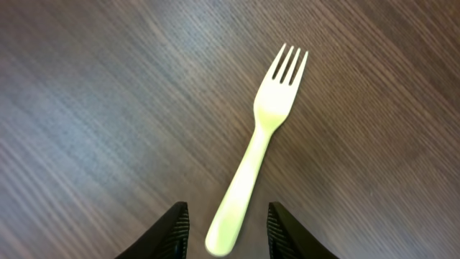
Must the end effector translate rightward to align with the white fork seen at x=275, y=96? Write 1 for yes and 0 for no.
1

State the up/down offset of the white fork seen at x=275, y=96 from the gripper's pointing line in the gripper's own frame. Reply in plain English.
0.022 m up.

What distance along the pointing axis separates the jaws from the white fork seen at x=275, y=96? Reply in plain English.
Close to 0.085 m.

